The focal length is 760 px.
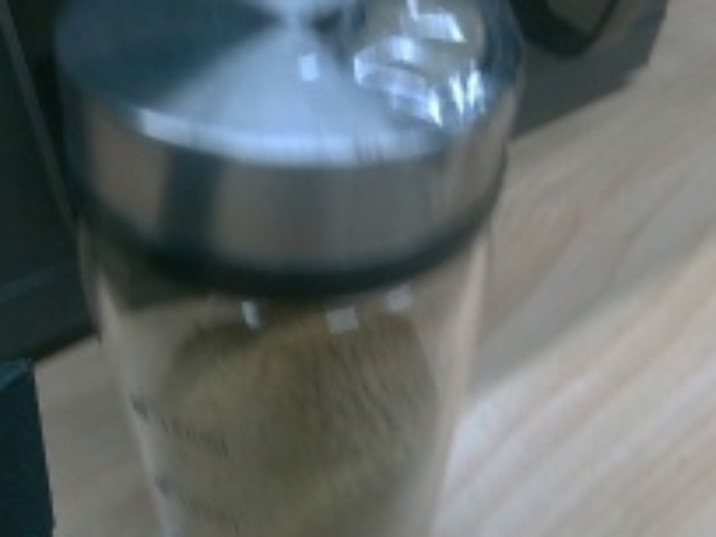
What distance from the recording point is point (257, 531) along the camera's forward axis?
0.363 feet

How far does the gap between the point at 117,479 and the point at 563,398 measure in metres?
0.096

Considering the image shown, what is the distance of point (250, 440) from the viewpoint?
0.097 m

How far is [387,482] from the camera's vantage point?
110mm

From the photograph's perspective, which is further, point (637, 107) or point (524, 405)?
point (637, 107)

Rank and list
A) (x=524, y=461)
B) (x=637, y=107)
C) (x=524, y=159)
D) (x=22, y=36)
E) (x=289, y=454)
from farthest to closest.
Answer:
(x=637, y=107) → (x=524, y=159) → (x=524, y=461) → (x=22, y=36) → (x=289, y=454)

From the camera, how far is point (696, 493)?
0.152 m

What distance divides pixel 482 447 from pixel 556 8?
0.354 ft

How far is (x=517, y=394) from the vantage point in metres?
0.167

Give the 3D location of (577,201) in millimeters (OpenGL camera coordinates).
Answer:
(62, 18, -218)

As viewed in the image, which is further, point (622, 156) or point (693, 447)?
point (622, 156)

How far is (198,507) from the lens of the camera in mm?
111

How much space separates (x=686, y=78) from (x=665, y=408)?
0.498 feet

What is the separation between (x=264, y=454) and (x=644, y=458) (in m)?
0.094

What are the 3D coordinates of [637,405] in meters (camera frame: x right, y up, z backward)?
(0.061, -0.030, -0.167)

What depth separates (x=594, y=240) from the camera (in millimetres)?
206

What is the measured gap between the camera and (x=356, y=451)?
10.1 cm

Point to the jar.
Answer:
(293,314)
